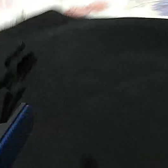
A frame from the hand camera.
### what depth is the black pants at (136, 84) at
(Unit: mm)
218mm.

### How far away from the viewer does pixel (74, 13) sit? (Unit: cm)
39.3cm.

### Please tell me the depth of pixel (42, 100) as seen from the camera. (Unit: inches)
10.0in.

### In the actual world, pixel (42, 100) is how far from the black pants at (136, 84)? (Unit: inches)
4.7in.

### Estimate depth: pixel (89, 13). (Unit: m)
0.372m.

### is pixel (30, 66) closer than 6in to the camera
No.

